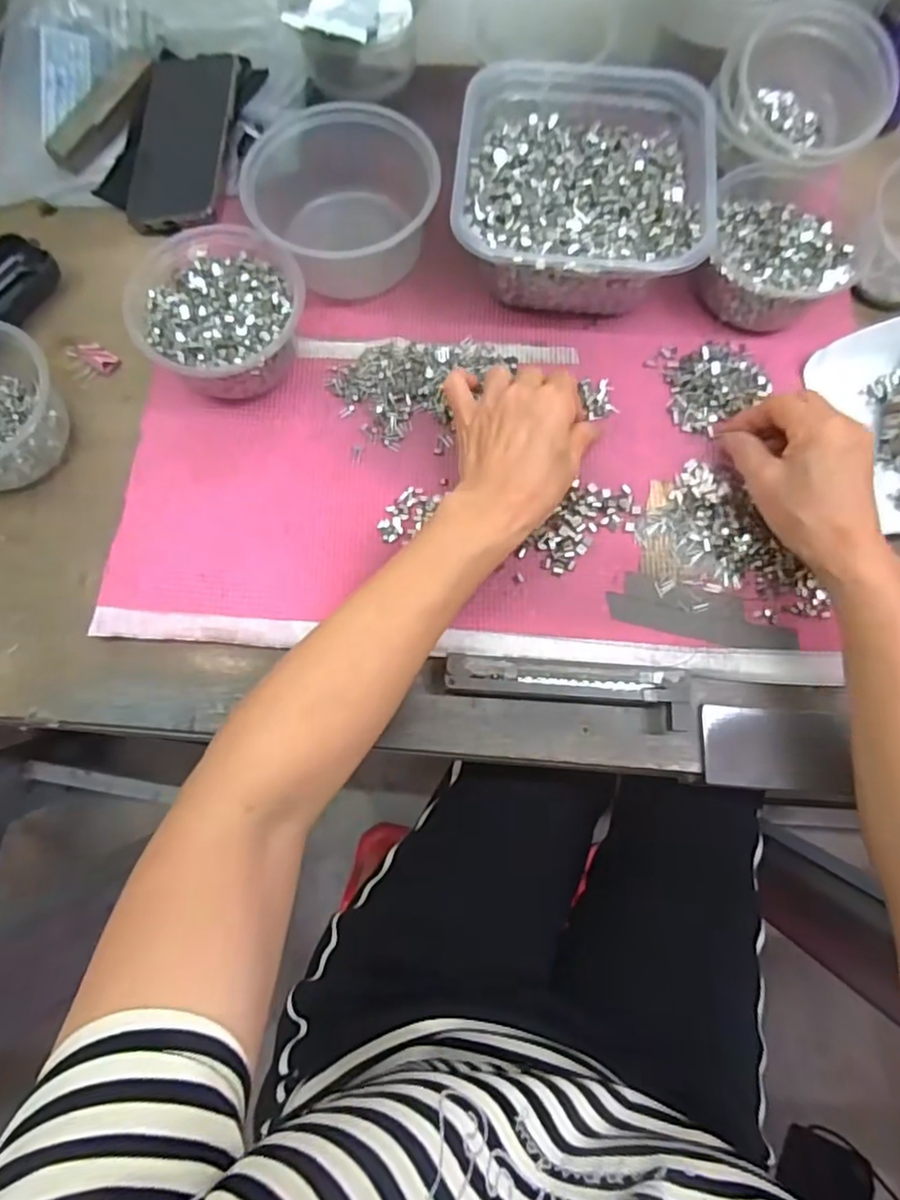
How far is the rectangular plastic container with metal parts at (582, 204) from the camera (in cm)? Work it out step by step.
Endpoints: (451, 192), (715, 190)
True span ≈ 19.5 cm
Apparent span = √((715 − 451)² + (192 − 190)²) = 264 px
Focal length ≈ 620 px
Distance from the camera = focal length × true span / apparent span = 620 × 19.5 / 264 = 45.8 cm
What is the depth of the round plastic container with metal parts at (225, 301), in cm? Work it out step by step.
Endpoints: (122, 309), (303, 309)
True span ≈ 12.8 cm
Apparent span = 303 − 122 = 181 px
Distance from the camera = focal length × true span / apparent span = 620 × 12.8 / 181 = 43.8 cm
